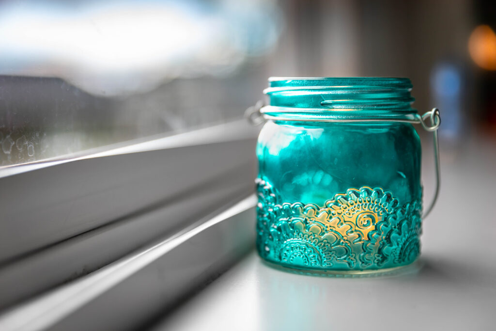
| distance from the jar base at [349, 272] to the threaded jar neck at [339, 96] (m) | 0.082 |
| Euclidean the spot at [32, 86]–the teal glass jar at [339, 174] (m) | 0.142 |
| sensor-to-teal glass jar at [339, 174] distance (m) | 0.372 |
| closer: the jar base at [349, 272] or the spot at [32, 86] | spot at [32, 86] |
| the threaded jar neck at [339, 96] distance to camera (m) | 0.375 |
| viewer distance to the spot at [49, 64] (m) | 0.345 |
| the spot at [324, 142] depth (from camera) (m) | 0.376 |
